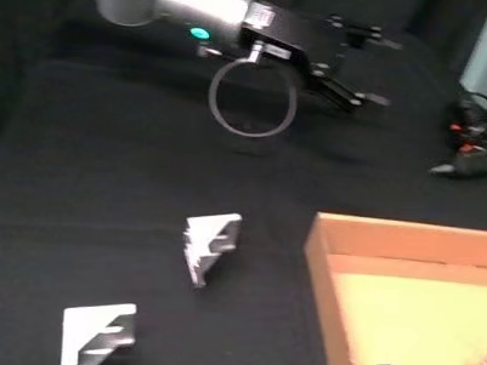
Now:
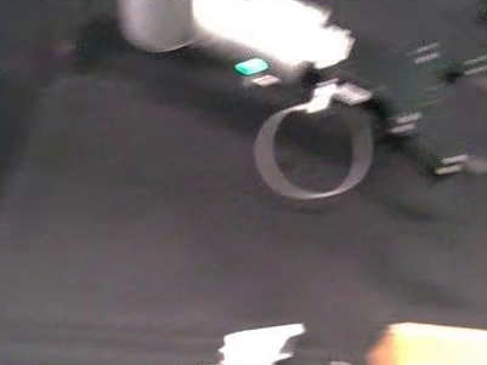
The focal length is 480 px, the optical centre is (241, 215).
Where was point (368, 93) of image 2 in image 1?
[288, 52]
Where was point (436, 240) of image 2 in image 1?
[359, 177]
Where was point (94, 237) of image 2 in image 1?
[74, 168]
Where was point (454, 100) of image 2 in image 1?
[378, 83]
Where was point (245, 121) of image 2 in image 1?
[200, 94]
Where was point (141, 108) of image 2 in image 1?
[111, 83]
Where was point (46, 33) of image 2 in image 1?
[20, 52]
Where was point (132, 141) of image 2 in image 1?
[104, 105]
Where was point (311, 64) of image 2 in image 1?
[245, 27]
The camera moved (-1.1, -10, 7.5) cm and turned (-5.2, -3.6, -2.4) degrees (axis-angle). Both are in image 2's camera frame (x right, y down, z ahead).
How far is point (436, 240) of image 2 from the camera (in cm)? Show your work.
Match in image 1: (359, 177)
Lens distortion: small
Corrected for the turn = (359, 177) rotated by (5.2, 3.6, 2.4) degrees = (396, 137)
Disparity in y = 137 − 240 = -103 px
Pixels from centre = 137 − 215 = -78 px
Depth = (focal length × move down − pixels from centre × move ahead) / disparity = (480 × (-10) − (-78) × 7.5) / (-103) = (-4800 − (-585)) / (-103) = -4215 / (-103) = 40.9 cm
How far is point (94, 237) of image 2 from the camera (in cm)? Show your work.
Match in image 1: (74, 168)
Lens distortion: small
Corrected for the turn = (74, 168) rotated by (5.2, 3.6, 2.4) degrees = (108, 119)
Disparity in y = 119 − 237 = -118 px
Pixels from centre = 119 − 215 = -96 px
Depth = (focal length × move down − pixels from centre × move ahead) / disparity = (480 × (-10) − (-96) × 7.5) / (-118) = (-4800 − (-720)) / (-118) = -4080 / (-118) = 34.6 cm
